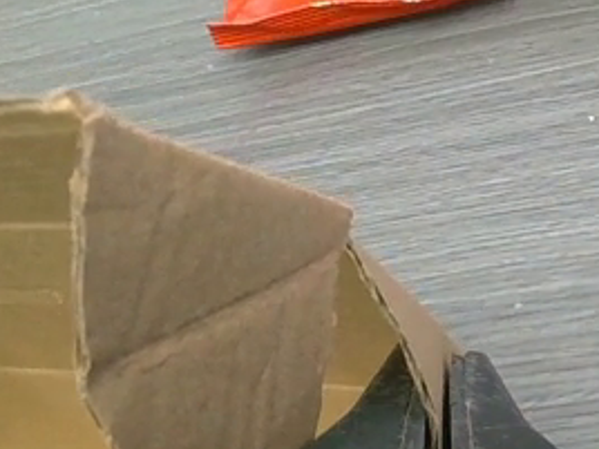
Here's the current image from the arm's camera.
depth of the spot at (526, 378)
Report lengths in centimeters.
23.0

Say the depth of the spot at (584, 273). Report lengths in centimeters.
24.0

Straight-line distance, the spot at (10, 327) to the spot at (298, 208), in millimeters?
101

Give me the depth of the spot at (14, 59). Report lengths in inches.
15.8

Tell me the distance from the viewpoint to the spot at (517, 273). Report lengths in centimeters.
24.9

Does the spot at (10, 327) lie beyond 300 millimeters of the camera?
No

